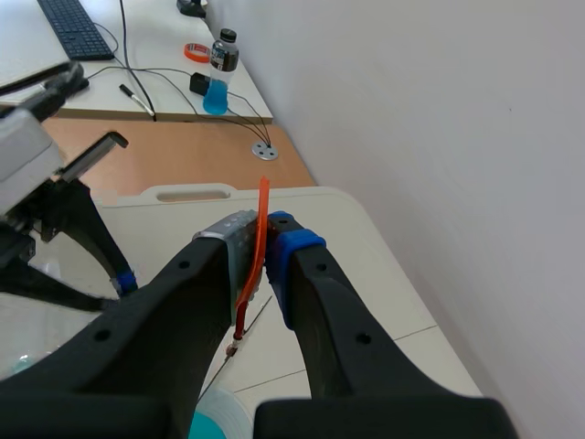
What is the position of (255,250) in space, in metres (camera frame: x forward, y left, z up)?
(0.120, 0.014, -0.011)

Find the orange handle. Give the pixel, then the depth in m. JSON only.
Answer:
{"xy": [260, 240], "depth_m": 0.119}

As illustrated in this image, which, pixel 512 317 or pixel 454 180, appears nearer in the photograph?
pixel 512 317

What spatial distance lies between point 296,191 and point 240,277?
1.495ft

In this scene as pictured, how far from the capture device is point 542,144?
48.7 cm

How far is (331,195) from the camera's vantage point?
589 mm

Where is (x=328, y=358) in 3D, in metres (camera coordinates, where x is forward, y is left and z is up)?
(0.068, -0.006, -0.027)

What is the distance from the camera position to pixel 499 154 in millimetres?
537

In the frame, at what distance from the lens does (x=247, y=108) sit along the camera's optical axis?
1054 millimetres

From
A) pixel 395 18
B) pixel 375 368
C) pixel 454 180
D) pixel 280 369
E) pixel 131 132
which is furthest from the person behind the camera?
pixel 131 132

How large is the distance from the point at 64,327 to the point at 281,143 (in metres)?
0.77

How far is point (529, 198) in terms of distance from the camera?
508 mm

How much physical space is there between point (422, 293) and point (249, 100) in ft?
2.46

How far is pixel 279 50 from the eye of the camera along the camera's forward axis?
3.450 ft

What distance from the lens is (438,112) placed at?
62.0cm

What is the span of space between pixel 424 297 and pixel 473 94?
37.2 cm

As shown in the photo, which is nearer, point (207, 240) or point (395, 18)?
point (207, 240)

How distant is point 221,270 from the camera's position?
98 mm
